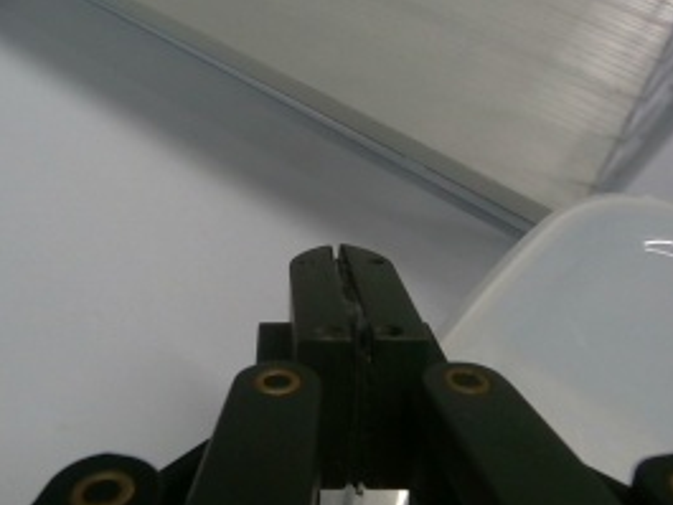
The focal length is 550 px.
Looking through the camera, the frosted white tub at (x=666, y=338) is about 18.1 cm away.
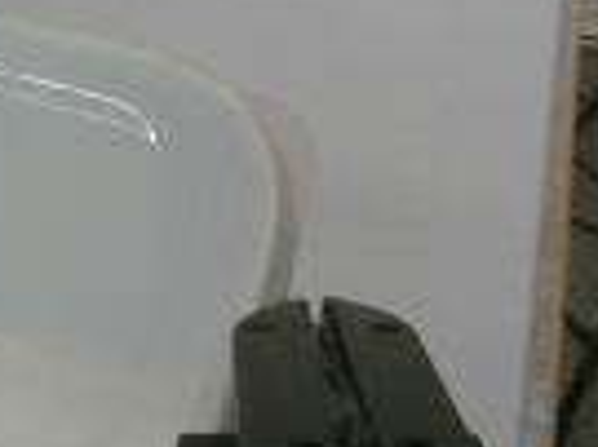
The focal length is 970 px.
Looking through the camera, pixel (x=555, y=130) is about 22.3 cm away.
